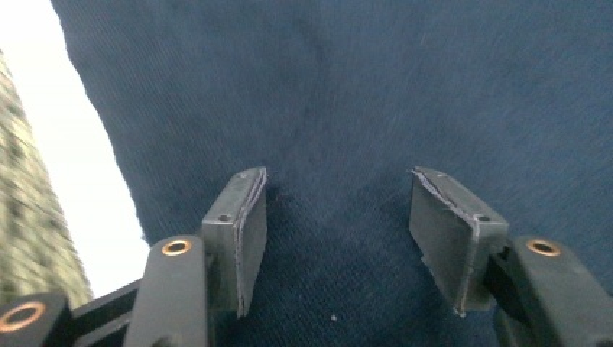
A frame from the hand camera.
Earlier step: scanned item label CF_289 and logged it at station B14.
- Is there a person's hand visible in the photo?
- No, there isn't.
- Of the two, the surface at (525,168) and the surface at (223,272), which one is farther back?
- the surface at (525,168)
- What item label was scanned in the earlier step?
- The scanned item label was CF_289.
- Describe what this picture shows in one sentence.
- Two dark gripper fingers with worn grey pads are open over a dark blue fabric, with a white strip and a blurry greenish-tan textured surface at the left.
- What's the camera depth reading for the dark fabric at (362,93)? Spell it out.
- thirteen centimetres
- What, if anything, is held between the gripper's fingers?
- Nothing appears to be held between the open fingers.
